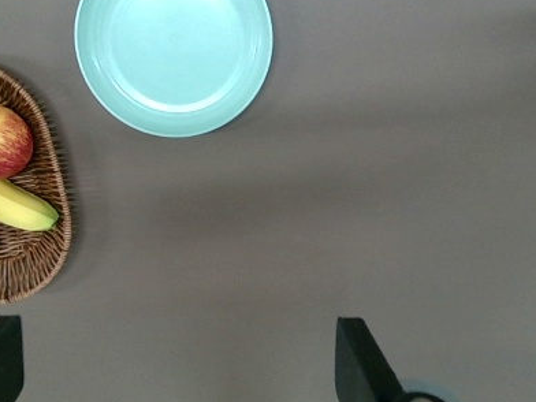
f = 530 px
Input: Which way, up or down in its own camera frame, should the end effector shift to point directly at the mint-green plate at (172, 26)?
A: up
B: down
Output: A
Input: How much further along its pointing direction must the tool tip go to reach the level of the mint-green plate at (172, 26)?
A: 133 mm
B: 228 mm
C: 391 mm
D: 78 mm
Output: C
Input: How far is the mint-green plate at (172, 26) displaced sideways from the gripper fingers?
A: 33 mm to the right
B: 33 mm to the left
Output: B
